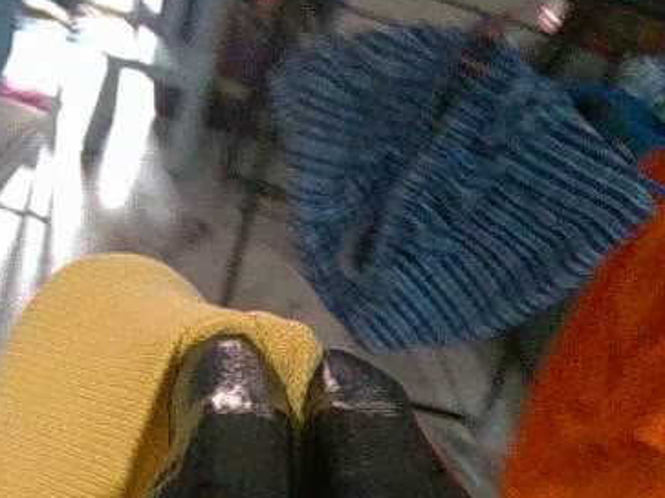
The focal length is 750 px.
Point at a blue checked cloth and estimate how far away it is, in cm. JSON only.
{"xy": [444, 226], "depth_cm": 79.8}
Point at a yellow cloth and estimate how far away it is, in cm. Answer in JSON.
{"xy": [66, 443], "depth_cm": 10.2}
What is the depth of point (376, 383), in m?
0.083
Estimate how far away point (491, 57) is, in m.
0.735
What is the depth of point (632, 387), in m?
0.912
